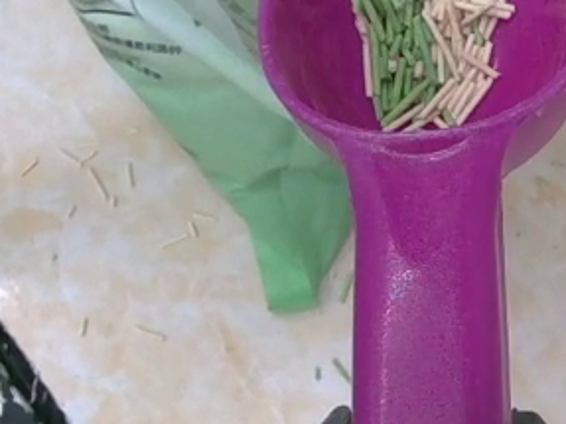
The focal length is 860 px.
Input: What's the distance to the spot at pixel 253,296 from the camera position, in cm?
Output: Approx. 35.2 cm
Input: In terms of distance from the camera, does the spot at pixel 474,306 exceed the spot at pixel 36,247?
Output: No
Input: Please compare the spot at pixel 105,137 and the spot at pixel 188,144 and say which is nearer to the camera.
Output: The spot at pixel 188,144
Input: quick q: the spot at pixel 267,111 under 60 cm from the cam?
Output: Yes
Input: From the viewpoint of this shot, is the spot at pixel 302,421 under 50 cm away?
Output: Yes
